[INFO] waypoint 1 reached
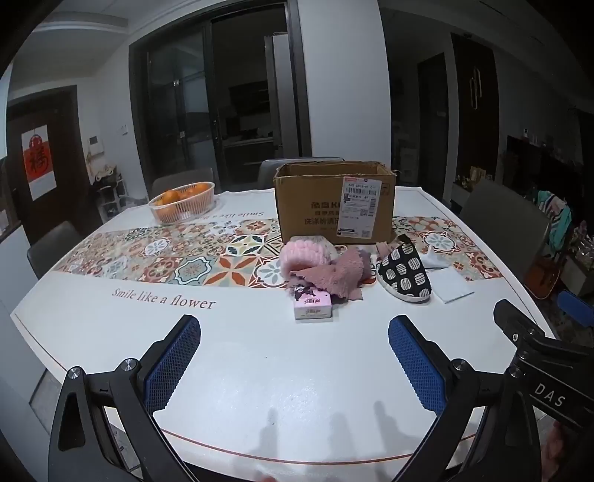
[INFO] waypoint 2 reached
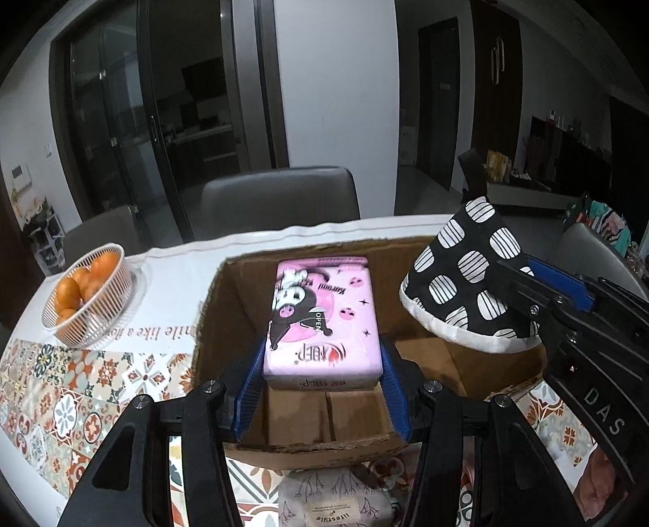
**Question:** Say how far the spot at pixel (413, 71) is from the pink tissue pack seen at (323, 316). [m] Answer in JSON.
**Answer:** {"result_m": 3.732}

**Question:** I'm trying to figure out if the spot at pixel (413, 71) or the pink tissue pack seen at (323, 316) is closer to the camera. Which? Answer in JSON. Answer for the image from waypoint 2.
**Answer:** {"result": "pink tissue pack seen at (323, 316)"}

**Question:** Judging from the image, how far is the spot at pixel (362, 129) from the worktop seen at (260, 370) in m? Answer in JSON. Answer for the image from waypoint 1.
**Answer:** {"result_m": 1.623}

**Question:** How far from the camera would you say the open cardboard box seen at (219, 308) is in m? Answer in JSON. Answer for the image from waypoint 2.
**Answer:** {"result_m": 0.173}

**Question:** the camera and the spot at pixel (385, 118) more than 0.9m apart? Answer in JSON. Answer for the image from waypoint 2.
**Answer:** {"result": true}

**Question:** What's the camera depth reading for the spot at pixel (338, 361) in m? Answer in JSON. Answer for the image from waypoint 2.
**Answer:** {"result_m": 0.095}

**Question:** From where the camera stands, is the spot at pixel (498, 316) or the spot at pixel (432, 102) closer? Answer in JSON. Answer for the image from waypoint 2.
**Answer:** {"result": "spot at pixel (498, 316)"}

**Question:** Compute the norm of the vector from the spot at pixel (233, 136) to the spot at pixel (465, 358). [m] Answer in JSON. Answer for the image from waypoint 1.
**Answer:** {"result_m": 4.144}

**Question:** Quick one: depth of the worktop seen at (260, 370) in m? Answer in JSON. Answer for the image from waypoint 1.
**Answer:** {"result_m": 0.249}

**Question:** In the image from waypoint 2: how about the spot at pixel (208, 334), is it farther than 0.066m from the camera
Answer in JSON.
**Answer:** {"result": true}

